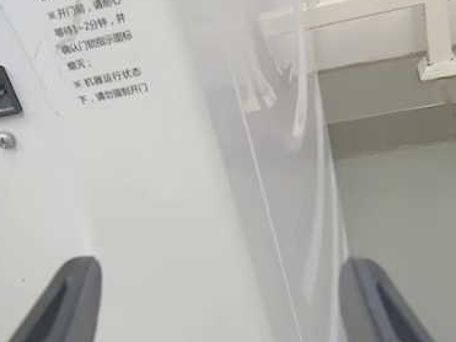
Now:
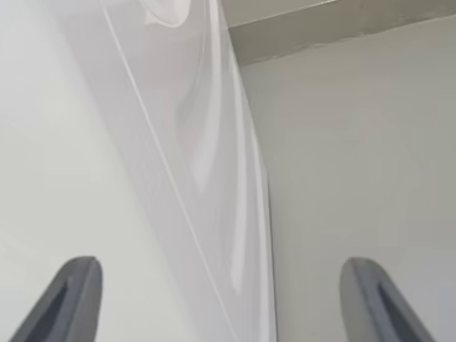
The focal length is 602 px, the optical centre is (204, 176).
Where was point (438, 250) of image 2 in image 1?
out of view
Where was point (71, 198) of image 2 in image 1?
[215, 321]
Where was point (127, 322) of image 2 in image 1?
out of view
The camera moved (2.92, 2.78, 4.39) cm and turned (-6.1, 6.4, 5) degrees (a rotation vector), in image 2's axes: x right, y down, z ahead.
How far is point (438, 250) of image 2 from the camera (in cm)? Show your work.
Same point in image 1: out of view, so can't triangulate
Depth ~ 56.5 cm
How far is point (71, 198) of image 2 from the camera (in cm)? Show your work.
Same point in image 1: (215, 321)
Lens distortion: small
Without the rotation = (215, 321) rotated by (6.1, -6.4, -5) degrees = (158, 256)
Parallax in x = 158 - 71 = 87 px
Pixels from centre = 158 - 204 = -46 px
Depth = (focal length * move right - pixels from centre * move ahead) / parallax = (602 * 2.92 - (-46) * 4.39) / 87 = (1757.84 - (-201.94)) / 87 = 1959.78 / 87 = 22.5 cm
